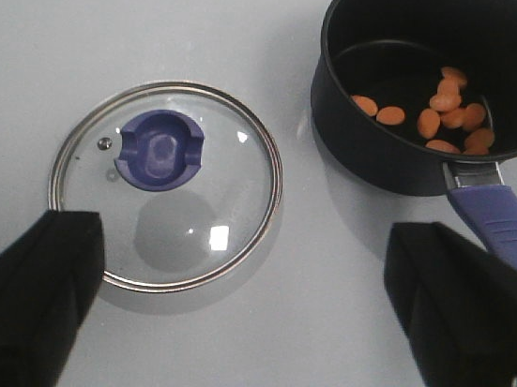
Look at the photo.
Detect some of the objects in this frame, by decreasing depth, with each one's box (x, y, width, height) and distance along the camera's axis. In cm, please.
- orange bean: [441, 67, 26, 22], 40.6 cm
- orange bean: [437, 78, 23, 17], 39.6 cm
- orange bean: [352, 95, 26, 22], 38.7 cm
- orange bean: [429, 94, 33, 18], 38.6 cm
- orange bean: [376, 106, 29, 20], 38.5 cm
- orange bean: [463, 103, 24, 29], 38.4 cm
- orange bean: [417, 109, 23, 31], 38.1 cm
- orange bean: [441, 108, 23, 21], 38.1 cm
- orange bean: [464, 127, 30, 22], 37.4 cm
- orange bean: [425, 140, 36, 14], 37.2 cm
- orange bean: [463, 143, 26, 13], 36.5 cm
- glass pot lid: [49, 82, 233, 210], 29.3 cm

